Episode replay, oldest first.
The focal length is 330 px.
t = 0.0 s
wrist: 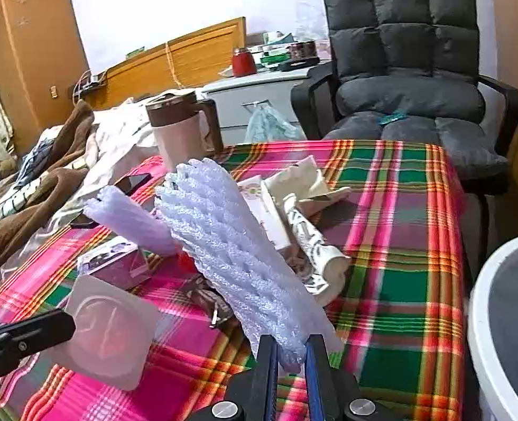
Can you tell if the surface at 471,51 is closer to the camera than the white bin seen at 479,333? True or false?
False.
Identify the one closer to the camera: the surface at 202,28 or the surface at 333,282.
The surface at 333,282.
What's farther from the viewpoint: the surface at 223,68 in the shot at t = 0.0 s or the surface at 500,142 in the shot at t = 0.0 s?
The surface at 223,68 in the shot at t = 0.0 s.
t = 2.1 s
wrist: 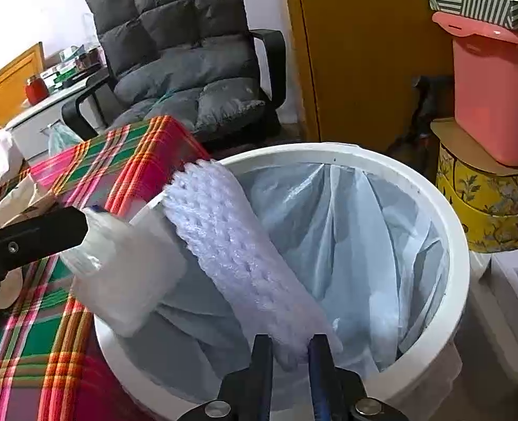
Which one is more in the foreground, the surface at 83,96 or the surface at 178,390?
The surface at 178,390.
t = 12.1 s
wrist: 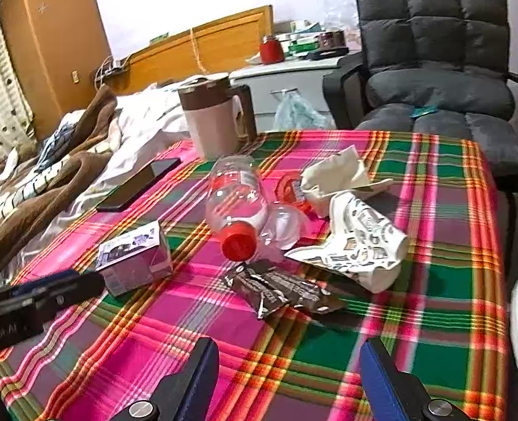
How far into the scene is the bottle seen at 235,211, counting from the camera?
About 11.0 inches.
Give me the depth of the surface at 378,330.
About 7.5 inches.
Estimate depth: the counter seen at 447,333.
About 6.8 inches.
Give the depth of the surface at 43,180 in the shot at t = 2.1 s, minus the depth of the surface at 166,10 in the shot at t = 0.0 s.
-42.4 inches.
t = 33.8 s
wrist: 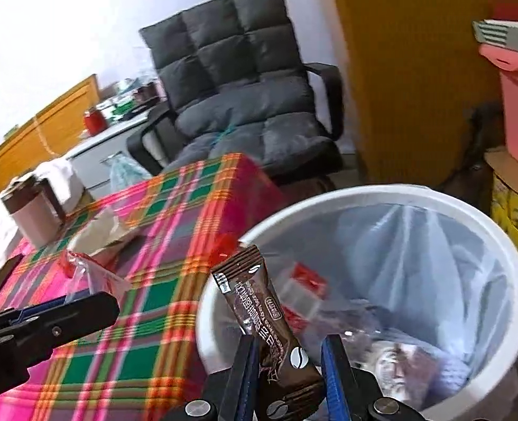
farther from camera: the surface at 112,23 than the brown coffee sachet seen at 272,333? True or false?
True.
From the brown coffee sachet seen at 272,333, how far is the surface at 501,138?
About 23.6 inches.
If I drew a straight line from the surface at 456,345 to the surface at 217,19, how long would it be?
About 35.4 inches.
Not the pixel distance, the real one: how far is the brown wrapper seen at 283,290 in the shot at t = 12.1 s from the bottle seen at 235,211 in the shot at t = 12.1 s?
About 3.3 inches.
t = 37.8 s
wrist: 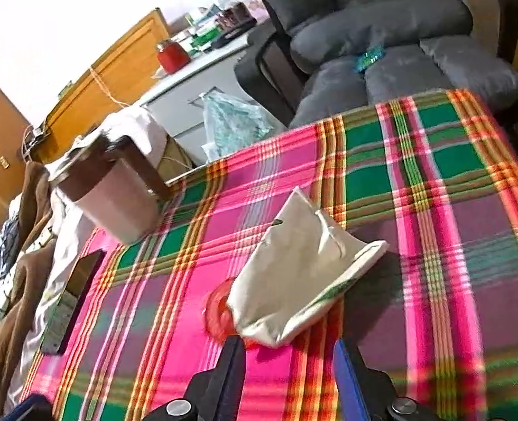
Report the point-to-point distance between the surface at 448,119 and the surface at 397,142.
About 2.1 inches.
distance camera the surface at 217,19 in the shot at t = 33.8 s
About 30.8 inches.
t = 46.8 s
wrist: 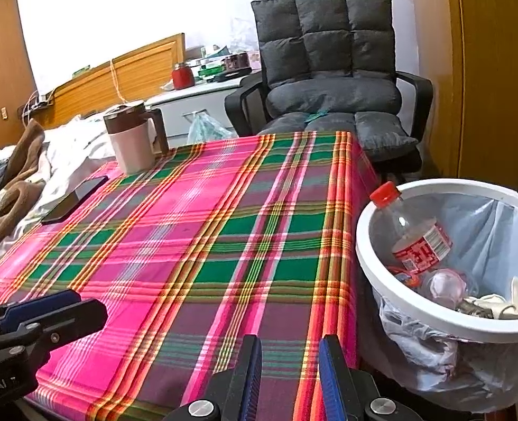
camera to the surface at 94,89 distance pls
About 65.3 inches.
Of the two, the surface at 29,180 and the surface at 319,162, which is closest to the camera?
The surface at 319,162.
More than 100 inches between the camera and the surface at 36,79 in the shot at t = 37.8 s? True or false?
False.
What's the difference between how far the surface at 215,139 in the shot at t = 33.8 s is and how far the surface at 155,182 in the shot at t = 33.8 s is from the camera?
About 11.8 inches.
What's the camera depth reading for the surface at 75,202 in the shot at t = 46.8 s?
About 21.9 inches.
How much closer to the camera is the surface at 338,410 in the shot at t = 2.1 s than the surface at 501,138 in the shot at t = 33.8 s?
15.9 inches.
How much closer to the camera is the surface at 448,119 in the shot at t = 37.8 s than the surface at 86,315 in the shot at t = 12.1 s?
1.4 inches.
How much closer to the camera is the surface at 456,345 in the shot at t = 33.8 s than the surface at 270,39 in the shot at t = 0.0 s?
42.1 inches.
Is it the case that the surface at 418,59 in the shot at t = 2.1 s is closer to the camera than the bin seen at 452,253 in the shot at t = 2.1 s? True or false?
False.
